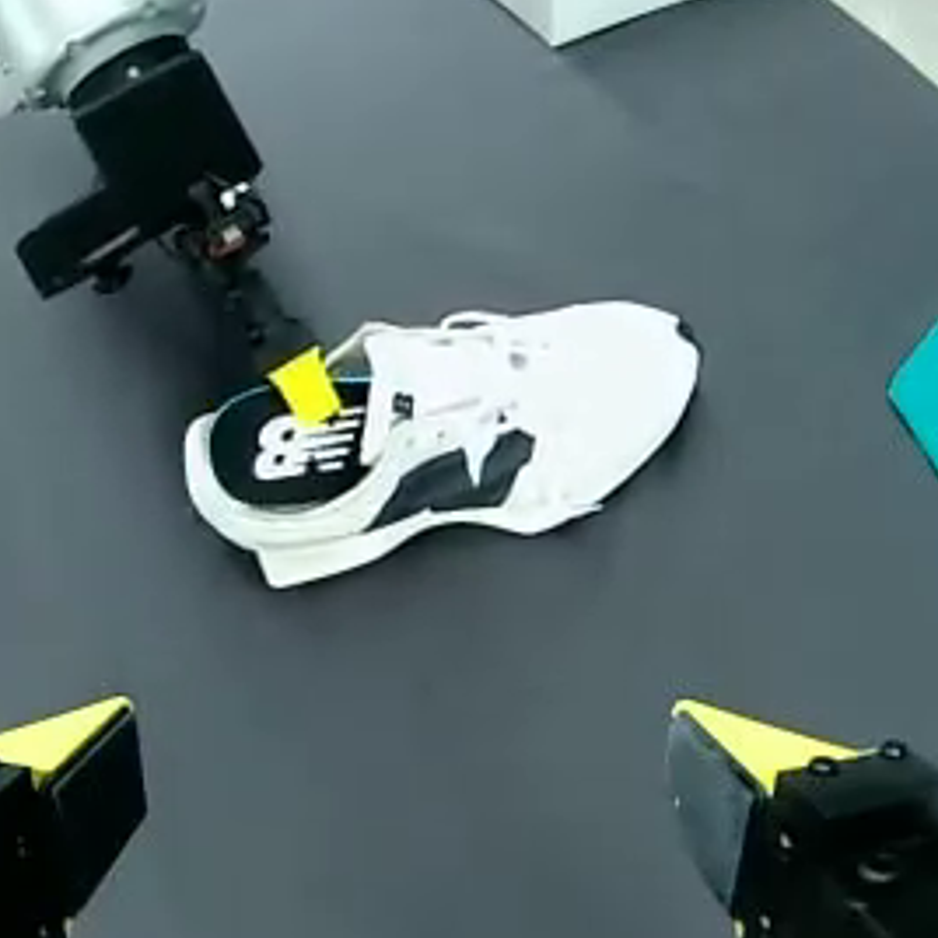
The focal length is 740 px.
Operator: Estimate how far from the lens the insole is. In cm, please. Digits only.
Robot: 37.0
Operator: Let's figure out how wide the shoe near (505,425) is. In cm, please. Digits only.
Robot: 10.8
